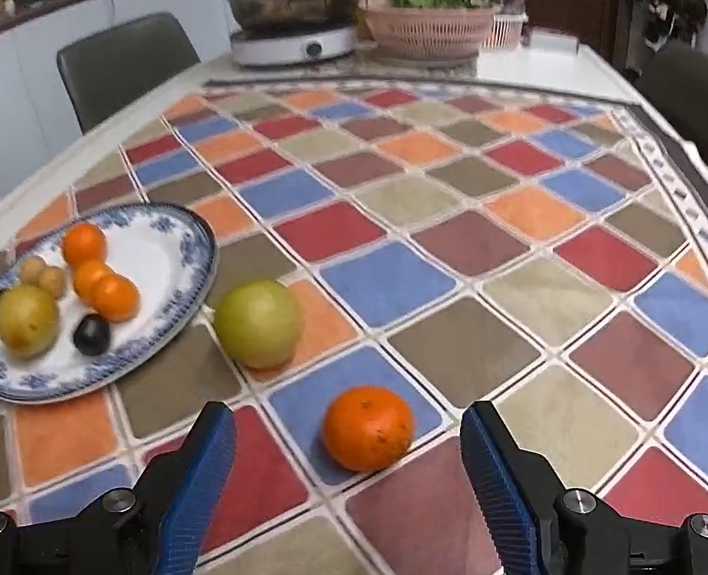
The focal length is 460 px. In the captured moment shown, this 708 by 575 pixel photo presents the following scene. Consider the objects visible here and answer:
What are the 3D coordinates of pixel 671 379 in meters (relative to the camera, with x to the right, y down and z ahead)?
(0.190, 0.055, 0.227)

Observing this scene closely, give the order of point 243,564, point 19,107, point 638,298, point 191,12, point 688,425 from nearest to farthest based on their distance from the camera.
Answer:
1. point 243,564
2. point 688,425
3. point 638,298
4. point 19,107
5. point 191,12

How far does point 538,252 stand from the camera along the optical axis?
1.056 ft

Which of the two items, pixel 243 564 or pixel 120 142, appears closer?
pixel 243 564

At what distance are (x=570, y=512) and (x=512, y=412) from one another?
160mm

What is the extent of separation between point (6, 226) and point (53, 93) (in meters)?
0.83

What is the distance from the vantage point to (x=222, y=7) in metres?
1.67

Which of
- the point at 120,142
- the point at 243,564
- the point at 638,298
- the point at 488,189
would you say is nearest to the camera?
the point at 243,564

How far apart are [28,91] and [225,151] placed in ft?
2.87

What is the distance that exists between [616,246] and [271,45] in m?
0.65

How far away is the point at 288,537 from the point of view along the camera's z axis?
181 millimetres

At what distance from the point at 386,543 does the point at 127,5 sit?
1.59 meters

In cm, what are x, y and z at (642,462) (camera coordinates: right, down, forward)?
(14.7, 8.9, 19.1)

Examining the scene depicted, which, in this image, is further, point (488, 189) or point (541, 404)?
point (488, 189)

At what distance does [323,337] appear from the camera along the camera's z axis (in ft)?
0.89

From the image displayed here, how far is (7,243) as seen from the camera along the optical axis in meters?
0.38

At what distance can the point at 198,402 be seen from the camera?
239mm

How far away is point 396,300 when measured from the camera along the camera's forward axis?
292mm

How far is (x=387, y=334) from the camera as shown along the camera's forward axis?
10.69 inches

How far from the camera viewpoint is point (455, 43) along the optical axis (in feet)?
2.18

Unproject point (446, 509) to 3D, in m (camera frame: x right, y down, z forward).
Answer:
(0.041, 0.099, 0.187)

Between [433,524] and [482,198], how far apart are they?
278 millimetres
